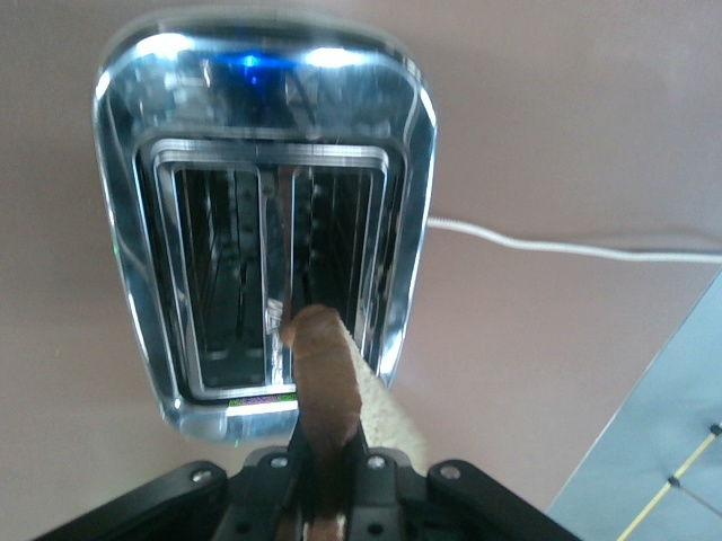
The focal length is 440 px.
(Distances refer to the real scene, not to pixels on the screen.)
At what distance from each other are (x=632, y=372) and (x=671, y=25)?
0.479m

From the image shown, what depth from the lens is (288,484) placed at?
11.0 cm

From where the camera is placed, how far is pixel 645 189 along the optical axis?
18.73 inches

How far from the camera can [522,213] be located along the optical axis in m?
0.461

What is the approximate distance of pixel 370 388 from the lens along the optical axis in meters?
0.168

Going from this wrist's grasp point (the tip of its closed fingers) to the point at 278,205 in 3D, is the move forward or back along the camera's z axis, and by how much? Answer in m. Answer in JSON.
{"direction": "forward", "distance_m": 0.042}

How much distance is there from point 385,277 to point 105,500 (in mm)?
566

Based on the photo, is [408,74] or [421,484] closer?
[421,484]

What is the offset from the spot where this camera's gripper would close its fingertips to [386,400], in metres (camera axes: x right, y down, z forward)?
(0.020, -0.008, 0.013)

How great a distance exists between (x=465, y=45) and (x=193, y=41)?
26.4 centimetres

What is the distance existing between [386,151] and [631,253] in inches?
17.69

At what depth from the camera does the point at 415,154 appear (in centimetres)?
20.3

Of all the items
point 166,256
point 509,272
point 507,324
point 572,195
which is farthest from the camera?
point 507,324

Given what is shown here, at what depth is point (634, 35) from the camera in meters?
0.383

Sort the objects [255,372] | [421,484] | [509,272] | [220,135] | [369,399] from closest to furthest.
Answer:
[421,484]
[369,399]
[220,135]
[255,372]
[509,272]

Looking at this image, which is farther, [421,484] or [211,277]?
[211,277]

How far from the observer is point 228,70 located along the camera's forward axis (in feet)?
0.559

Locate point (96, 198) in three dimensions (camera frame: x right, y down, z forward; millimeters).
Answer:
(-225, -62, 365)

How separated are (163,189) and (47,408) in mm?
422

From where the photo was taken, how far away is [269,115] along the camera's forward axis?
0.593 feet

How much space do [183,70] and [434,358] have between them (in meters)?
0.458

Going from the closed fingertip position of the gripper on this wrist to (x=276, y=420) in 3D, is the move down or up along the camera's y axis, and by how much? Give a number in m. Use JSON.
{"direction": "down", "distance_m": 0.035}

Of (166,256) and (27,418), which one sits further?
(27,418)

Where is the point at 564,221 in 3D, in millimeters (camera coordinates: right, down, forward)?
(220, -56, 477)

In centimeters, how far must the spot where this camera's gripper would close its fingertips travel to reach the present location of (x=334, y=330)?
3.9

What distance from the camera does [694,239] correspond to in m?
0.530

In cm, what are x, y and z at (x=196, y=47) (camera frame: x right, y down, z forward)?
(-6.4, -8.6, 16.6)
